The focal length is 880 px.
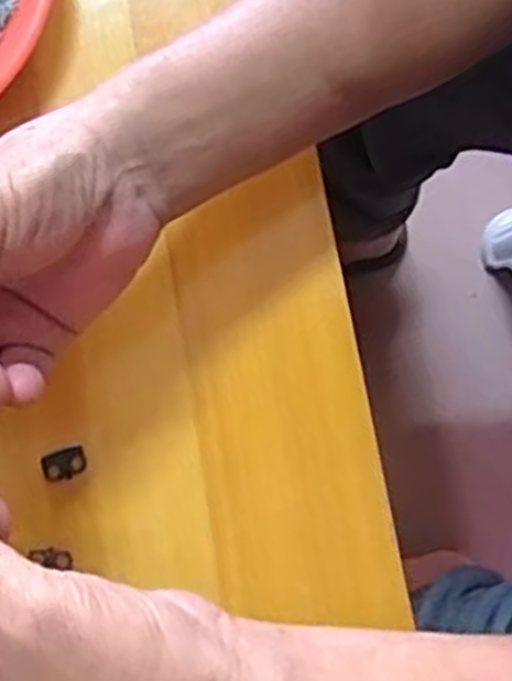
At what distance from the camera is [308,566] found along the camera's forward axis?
378 millimetres

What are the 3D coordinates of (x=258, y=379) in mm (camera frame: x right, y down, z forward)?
(1, 16, 390)

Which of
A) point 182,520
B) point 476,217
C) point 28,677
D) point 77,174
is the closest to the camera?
point 28,677

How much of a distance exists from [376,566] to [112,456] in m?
0.12

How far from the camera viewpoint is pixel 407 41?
0.34 meters

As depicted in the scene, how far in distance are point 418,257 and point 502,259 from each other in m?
0.08

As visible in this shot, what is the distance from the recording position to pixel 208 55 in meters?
0.32

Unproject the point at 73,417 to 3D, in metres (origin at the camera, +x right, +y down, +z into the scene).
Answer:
(-0.078, 0.032, 0.383)

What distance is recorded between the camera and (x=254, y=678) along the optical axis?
0.859ft

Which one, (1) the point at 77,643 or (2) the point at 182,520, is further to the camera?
(2) the point at 182,520

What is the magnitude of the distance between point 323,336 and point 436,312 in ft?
1.74

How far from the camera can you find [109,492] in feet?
1.25

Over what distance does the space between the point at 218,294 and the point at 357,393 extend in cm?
7.5

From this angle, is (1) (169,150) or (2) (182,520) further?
(2) (182,520)

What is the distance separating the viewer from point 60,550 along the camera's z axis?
0.37 m

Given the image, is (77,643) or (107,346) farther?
(107,346)

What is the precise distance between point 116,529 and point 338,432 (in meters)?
0.10

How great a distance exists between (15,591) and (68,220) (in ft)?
0.39

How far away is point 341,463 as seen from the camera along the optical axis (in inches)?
15.28

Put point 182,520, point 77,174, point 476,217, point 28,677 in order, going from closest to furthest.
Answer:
1. point 28,677
2. point 77,174
3. point 182,520
4. point 476,217

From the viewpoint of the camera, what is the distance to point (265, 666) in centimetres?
26.8

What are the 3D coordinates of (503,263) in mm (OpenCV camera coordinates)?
(243, -77, 868)

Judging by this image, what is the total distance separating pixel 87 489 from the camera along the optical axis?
0.38 metres
